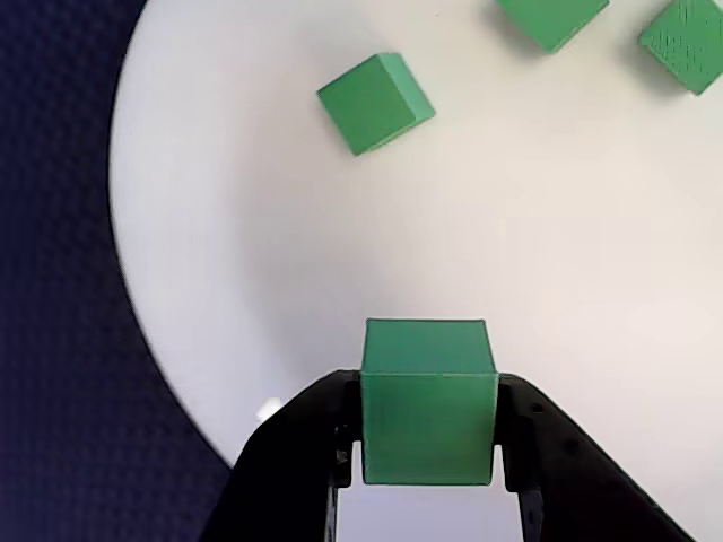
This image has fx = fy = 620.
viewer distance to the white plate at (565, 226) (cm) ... 18.5
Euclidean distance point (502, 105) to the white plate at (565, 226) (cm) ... 4.1
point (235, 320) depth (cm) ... 22.5
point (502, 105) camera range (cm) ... 17.9
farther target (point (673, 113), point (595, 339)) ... point (595, 339)
